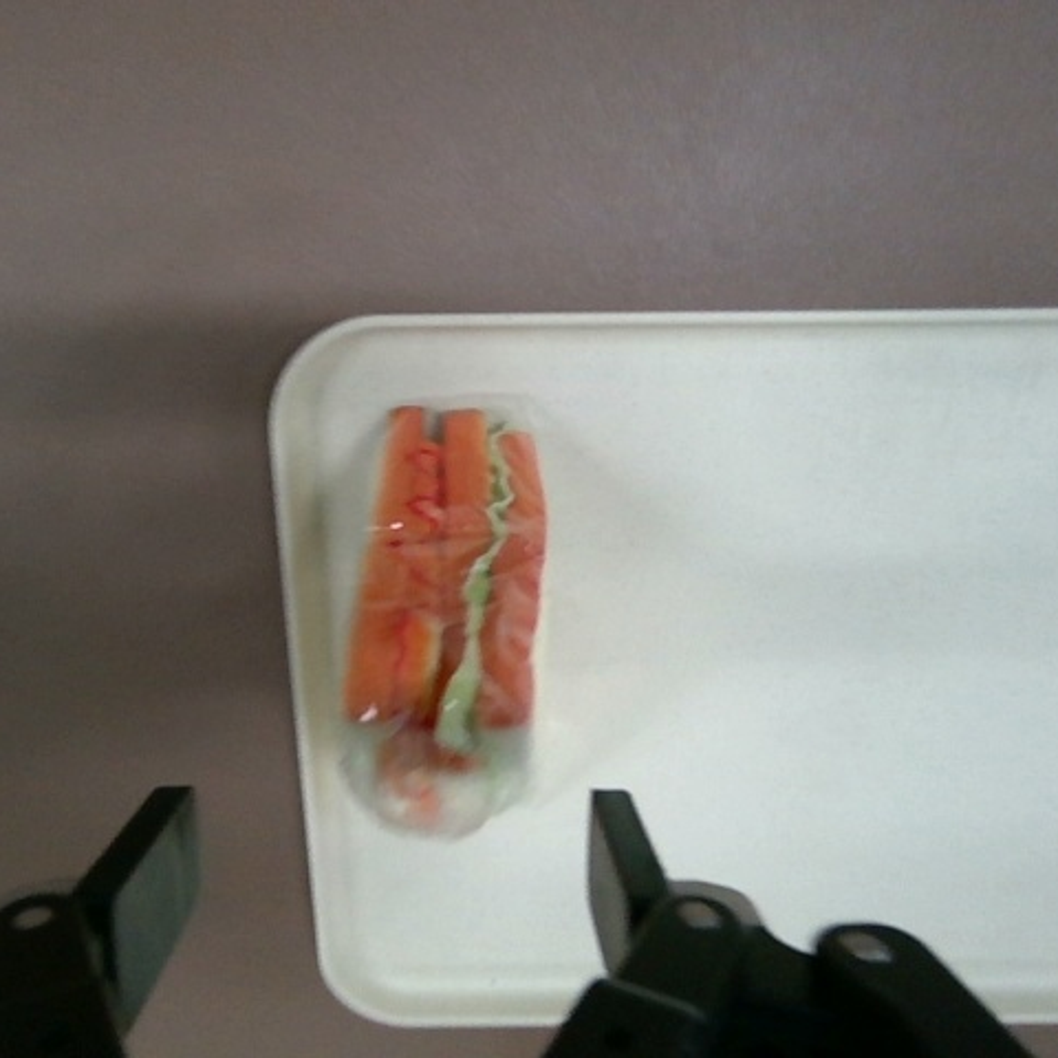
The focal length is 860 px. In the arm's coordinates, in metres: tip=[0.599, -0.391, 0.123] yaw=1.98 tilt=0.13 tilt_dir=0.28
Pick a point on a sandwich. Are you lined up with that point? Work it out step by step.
Sandwich: at (446, 598)
Where the gripper would land: (407, 751)
Offset right in the picture ≈ 0.009 m
Offset up in the picture ≈ 0.025 m
Picture right, in the arm's axes = (cos(yaw), sin(yaw)) = (cos(1.98), sin(1.98)) = (-0.398, 0.917)
Picture up, in the arm's axes = (-sin(yaw), cos(yaw)) = (-0.917, -0.398)
Move = offset right × picture right + offset up × picture up = 0.009 × (-0.398, 0.917) + 0.025 × (-0.917, -0.398) = (-0.027, -0.002) m
Target = tip + move = (0.599, -0.391) + (-0.027, -0.002) = (0.572, -0.393) m
Distance to move = √((-0.027)² + (-0.002)²) = 0.027 m
Lined up (within 0.02 m)? 0.027 ≥ 0.02, so no
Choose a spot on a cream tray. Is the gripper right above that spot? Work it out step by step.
Cream tray: at (854, 664)
Where the gripper would land: (407, 751)
Offset right in the picture ≈ 0.144 m
Offset up in the picture ≈ -0.030 m (as if seen from straight overhead; perspective puts the point's pixel above the landing spot)
Picture right, in the arm's axes = (cos(yaw), sin(yaw)) = (cos(1.98), sin(1.98)) = (-0.398, 0.917)
Picture up, in the arm's axes = (-sin(yaw), cos(yaw)) = (-0.917, -0.398)
Move = offset right × picture right + offset up × picture up = 0.144 × (-0.398, 0.917) + (-0.030) × (-0.917, -0.398) = (-0.030, 0.144) m
Target = tip + move = (0.599, -0.391) + (-0.030, 0.144) = (0.569, -0.247) m
Distance to move = √((-0.030)² + 0.144²) = 0.147 m
Lined up (within 0.02 m)? 0.147 ≥ 0.02, so no
